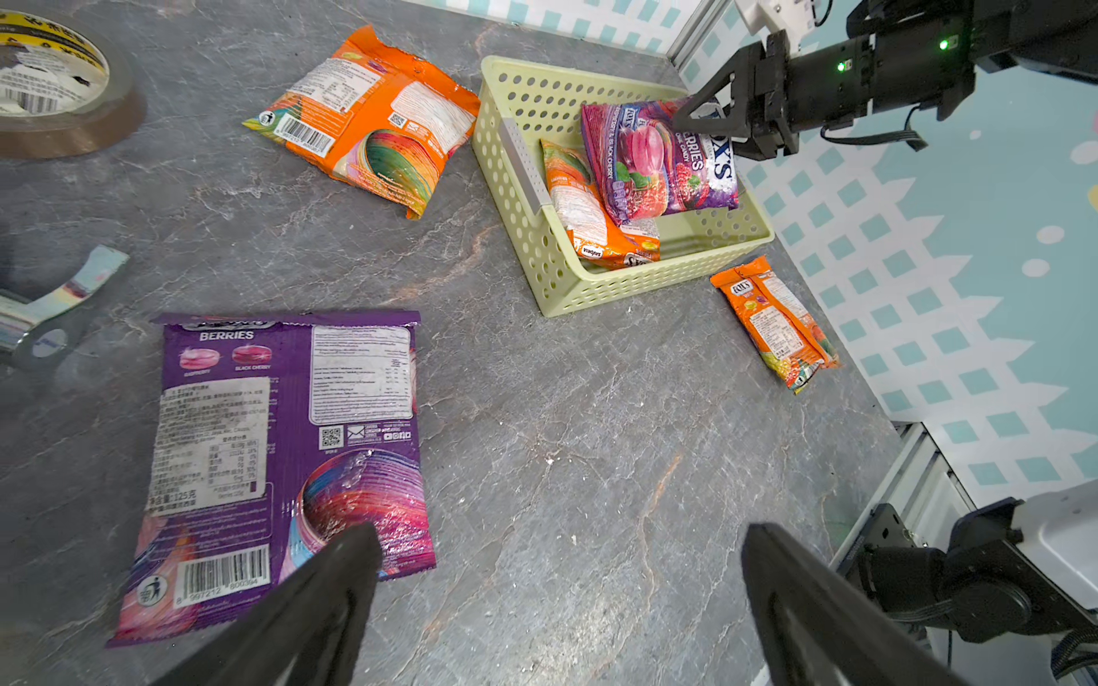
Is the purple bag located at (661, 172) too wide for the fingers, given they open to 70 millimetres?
yes
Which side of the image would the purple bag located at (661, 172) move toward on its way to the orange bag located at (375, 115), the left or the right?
left
